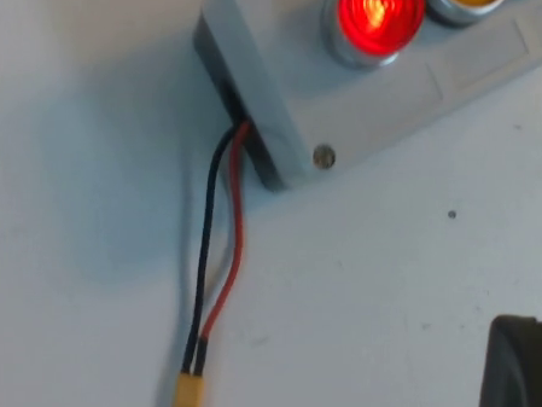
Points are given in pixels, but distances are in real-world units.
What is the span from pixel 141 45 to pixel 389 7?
0.109 m

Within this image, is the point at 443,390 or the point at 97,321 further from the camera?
the point at 443,390

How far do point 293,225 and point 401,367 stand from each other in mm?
71

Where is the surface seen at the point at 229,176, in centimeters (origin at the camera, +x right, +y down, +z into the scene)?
(-1.6, -1.0, 27.9)

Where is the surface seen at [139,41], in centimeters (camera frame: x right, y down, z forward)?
(-5.0, -6.1, 27.8)

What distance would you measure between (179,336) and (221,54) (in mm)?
105

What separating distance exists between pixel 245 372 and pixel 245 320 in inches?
0.77

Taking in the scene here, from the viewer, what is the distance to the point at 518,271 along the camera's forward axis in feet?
0.983

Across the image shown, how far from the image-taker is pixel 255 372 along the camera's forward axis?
0.278 metres

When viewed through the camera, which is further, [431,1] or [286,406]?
[286,406]

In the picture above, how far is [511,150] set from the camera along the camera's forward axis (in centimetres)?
30.2

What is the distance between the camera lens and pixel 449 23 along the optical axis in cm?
22.4

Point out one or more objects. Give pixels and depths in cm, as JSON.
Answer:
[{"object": "yellow connector", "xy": [187, 396], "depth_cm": 26.6}, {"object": "lit red button", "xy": [380, 7], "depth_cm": 20.5}]

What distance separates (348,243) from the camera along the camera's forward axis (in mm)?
287

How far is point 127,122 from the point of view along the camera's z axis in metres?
0.275

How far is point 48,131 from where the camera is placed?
0.883 feet

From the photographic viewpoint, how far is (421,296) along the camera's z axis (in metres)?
0.291

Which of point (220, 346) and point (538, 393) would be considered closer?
point (538, 393)
